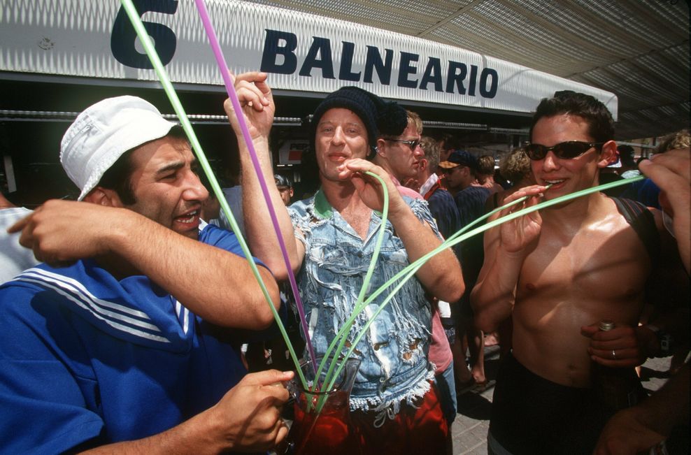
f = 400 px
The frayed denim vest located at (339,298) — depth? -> about 31.8 inches
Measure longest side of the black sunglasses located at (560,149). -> about 6.8 inches
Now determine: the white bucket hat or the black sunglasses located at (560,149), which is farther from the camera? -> the black sunglasses
